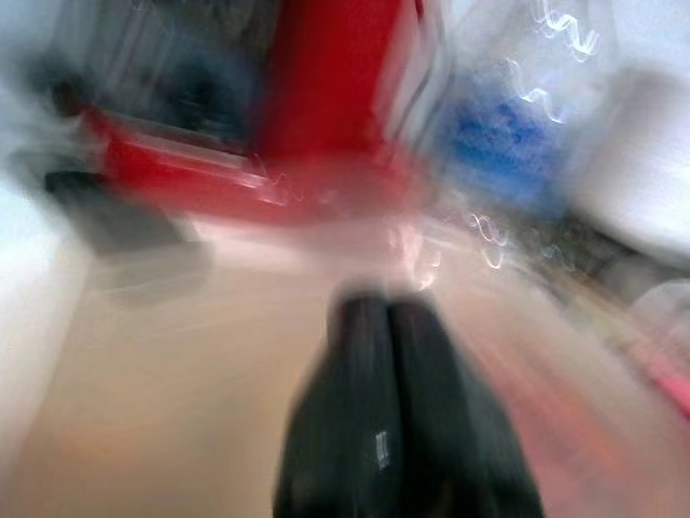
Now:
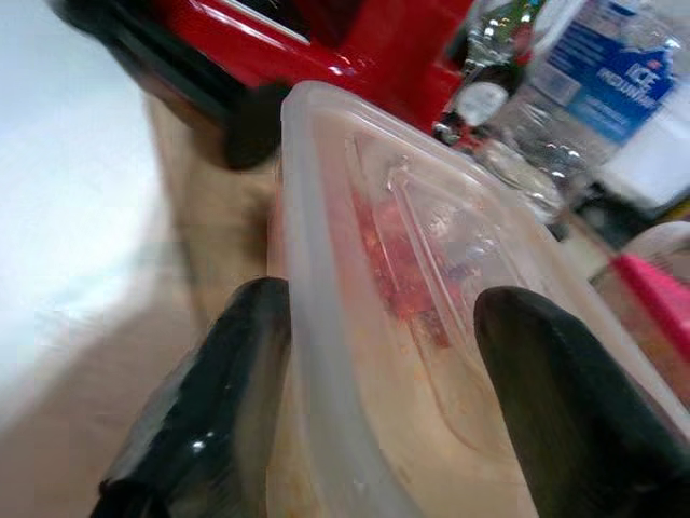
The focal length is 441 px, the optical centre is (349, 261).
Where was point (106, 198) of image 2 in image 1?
out of view
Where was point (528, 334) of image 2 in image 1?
on the gripper
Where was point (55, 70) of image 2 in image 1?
out of view
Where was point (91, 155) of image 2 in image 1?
out of view
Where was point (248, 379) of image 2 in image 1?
on the gripper
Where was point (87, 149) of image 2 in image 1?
out of view
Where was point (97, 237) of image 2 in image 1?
out of view
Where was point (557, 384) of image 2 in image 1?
on the gripper
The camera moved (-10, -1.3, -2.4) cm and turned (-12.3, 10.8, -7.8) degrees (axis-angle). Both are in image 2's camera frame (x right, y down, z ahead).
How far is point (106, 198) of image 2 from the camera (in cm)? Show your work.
Match in image 1: out of view, so can't triangulate
Estimated depth ~ 15.7 cm
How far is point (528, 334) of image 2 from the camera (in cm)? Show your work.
Match in image 1: it moves with the camera, so can't triangulate
Estimated depth ~ 7.9 cm
